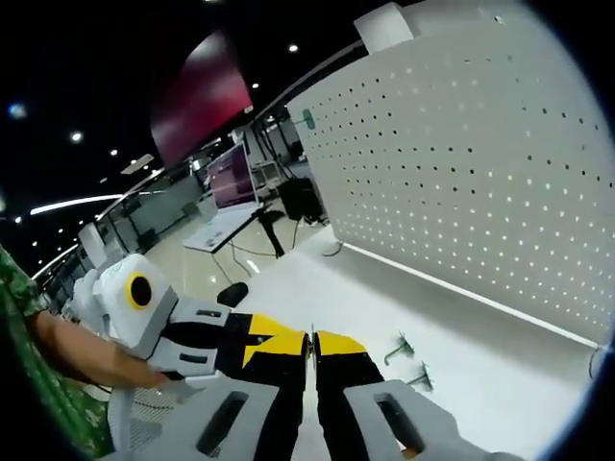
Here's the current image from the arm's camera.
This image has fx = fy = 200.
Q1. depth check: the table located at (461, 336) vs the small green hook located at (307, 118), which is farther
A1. The small green hook.

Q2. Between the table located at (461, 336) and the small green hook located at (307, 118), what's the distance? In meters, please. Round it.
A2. Approx. 0.46 m.

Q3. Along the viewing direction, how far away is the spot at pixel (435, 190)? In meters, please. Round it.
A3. Approx. 0.23 m.

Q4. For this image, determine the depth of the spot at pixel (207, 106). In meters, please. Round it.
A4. Approx. 0.49 m.

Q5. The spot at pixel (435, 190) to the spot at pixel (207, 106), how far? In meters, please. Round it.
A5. Approx. 0.67 m.

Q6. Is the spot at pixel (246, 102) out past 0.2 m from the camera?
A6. Yep.

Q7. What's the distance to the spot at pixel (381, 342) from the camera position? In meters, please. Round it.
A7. Approx. 0.26 m.

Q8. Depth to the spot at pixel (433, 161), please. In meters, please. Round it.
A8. Approx. 0.21 m.

